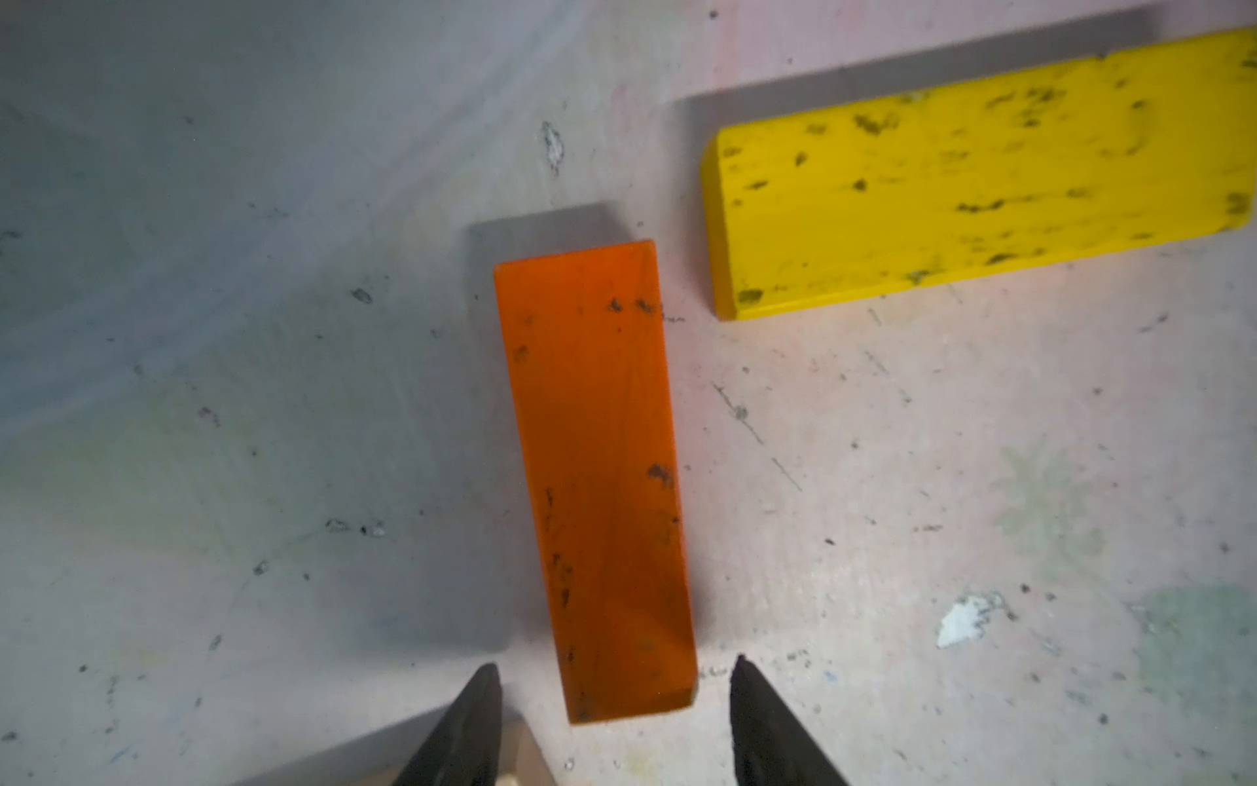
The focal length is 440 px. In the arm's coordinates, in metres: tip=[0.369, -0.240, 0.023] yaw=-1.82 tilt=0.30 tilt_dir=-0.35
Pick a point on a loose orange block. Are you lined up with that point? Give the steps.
Loose orange block: pixel (598, 477)
Going straight down, the gripper lands at: (615, 668)
Offset right in the picture ~ -0.003 m
Offset up in the picture ~ 0.044 m
Picture right, in the arm's axes = (cos(yaw), sin(yaw)) = (cos(-1.82), sin(-1.82)) = (-0.247, -0.969)
Picture up, in the arm's axes = (-sin(yaw), cos(yaw)) = (0.969, -0.247)
Move = offset right * picture right + offset up * picture up = -0.003 * (-0.247, -0.969) + 0.044 * (0.969, -0.247) = (0.043, -0.008) m
New position = tip + move = (0.369, -0.240) + (0.043, -0.008) = (0.412, -0.248) m
Distance to move = sqrt(0.043**2 + (-0.008)**2) = 0.044 m
Lined up (within 0.02 m)? 0.044 >= 0.02, so no
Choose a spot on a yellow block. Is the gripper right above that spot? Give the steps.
Yellow block: pixel (979, 185)
Going straight down, the gripper lands at: (615, 668)
Offset right in the picture ~ 0.062 m
Offset up in the picture ~ 0.090 m
Picture right, in the arm's axes = (cos(yaw), sin(yaw)) = (cos(-1.82), sin(-1.82)) = (-0.247, -0.969)
Picture up, in the arm's axes = (-sin(yaw), cos(yaw)) = (0.969, -0.247)
Move = offset right * picture right + offset up * picture up = 0.062 * (-0.247, -0.969) + 0.090 * (0.969, -0.247) = (0.072, -0.082) m
New position = tip + move = (0.369, -0.240) + (0.072, -0.082) = (0.441, -0.322) m
Distance to move = sqrt(0.072**2 + (-0.082)**2) = 0.109 m
Lined up (within 0.02 m)? 0.109 >= 0.02, so no
